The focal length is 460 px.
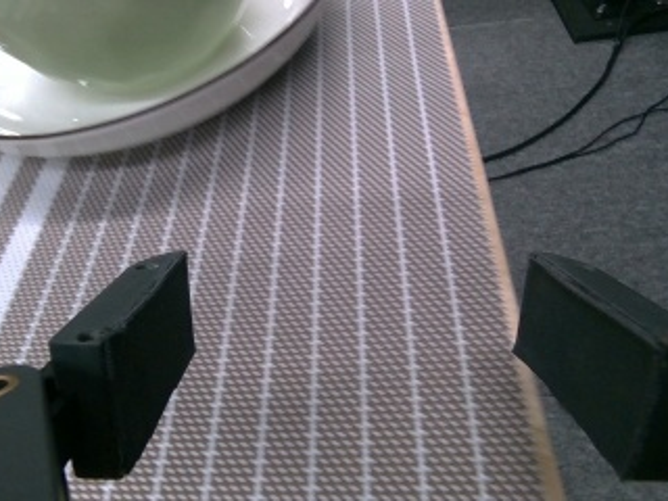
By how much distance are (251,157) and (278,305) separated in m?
0.062

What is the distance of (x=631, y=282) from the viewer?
81.4cm

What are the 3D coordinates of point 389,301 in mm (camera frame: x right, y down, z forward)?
(15, 14, 128)

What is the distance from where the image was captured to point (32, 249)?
0.511 feet

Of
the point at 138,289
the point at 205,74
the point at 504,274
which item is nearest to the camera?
the point at 138,289

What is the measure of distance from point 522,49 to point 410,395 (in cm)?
130.0

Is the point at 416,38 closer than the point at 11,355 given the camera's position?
No

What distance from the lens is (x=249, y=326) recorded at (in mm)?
129

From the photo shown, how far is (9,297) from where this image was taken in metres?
0.145

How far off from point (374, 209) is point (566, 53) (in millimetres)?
1258

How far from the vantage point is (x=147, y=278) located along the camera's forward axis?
0.257 feet

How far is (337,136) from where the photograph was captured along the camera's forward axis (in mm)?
166

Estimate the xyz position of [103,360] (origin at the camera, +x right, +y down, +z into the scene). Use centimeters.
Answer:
(-3.2, 1.5, 6.2)

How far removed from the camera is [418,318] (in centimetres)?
12.4

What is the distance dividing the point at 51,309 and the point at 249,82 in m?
0.099

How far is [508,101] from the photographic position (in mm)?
1094

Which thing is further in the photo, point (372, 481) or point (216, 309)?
point (216, 309)

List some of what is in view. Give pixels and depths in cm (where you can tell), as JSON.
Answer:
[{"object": "plate", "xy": [88, 117]}, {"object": "placemat", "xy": [326, 314], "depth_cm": 12.8}]
